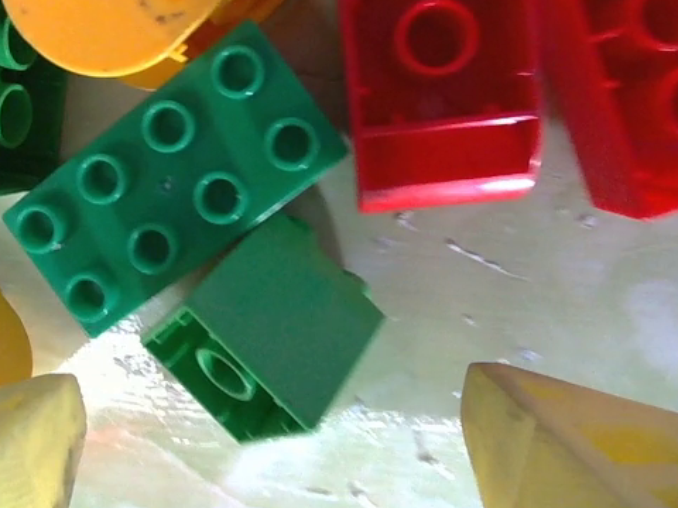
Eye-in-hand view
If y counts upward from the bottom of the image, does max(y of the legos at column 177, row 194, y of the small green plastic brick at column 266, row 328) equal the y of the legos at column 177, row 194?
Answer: yes
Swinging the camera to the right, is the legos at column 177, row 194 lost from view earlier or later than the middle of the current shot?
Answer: earlier
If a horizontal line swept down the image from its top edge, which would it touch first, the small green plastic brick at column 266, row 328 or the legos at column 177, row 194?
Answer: the legos
